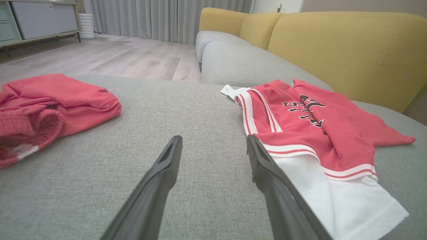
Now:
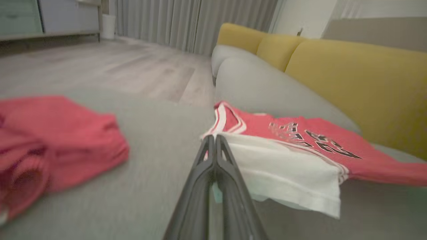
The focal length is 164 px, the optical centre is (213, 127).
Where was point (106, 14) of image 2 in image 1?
[82, 13]
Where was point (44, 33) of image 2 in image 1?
[24, 39]
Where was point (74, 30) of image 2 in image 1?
[53, 32]
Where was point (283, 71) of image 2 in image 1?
[266, 49]
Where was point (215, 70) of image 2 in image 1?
[199, 56]
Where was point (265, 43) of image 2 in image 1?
[246, 23]
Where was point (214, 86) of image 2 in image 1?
[200, 71]
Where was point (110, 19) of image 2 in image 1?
[88, 17]
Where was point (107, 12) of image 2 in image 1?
[83, 11]
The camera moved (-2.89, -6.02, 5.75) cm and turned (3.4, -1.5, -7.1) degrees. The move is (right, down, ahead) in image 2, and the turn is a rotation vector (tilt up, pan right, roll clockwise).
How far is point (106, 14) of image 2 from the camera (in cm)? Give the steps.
Same point in image 1: (82, 13)
Lens distortion: too large to triangulate
Depth by eye ~ 246.4 cm
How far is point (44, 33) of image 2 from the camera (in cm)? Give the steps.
Same point in image 1: (24, 39)
Lens distortion: too large to triangulate
Depth by eye ~ 146.7 cm
